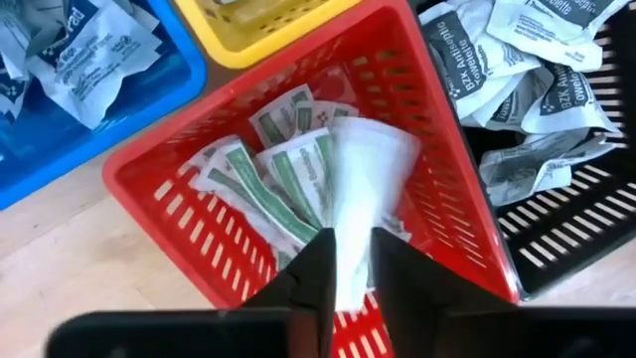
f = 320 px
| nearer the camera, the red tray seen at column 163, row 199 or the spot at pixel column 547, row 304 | red tray seen at column 163, row 199 |
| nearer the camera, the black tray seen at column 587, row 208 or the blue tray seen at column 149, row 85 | blue tray |
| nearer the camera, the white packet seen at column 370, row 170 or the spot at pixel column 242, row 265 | white packet seen at column 370, row 170 |
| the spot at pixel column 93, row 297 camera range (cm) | 17.3 |
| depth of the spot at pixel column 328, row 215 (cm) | 13.4 |
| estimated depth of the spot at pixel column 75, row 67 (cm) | 12.0 |
